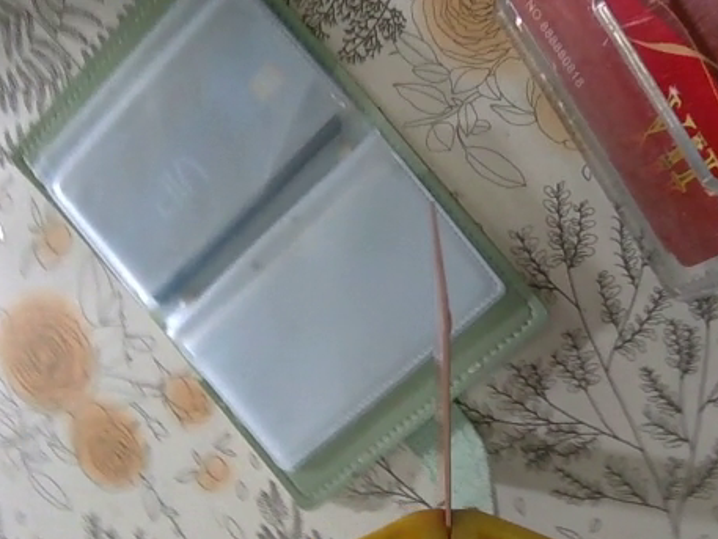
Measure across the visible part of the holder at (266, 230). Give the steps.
Physical span ≈ 16.1 cm
Edges: (112, 32), (431, 415)
Apparent span = sqrt((431 - 112)^2 + (415 - 32)^2) = 498 px
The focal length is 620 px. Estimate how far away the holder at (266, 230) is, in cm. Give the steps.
Distance = focal length * physical span / apparent span = 620 * 16.1 / 498 = 20.0 cm
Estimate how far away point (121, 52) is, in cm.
19.5
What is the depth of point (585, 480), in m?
0.191
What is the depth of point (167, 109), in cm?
19.0
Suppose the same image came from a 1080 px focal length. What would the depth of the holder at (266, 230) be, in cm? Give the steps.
Distance = focal length * physical span / apparent span = 1080 * 16.1 / 498 = 34.9 cm
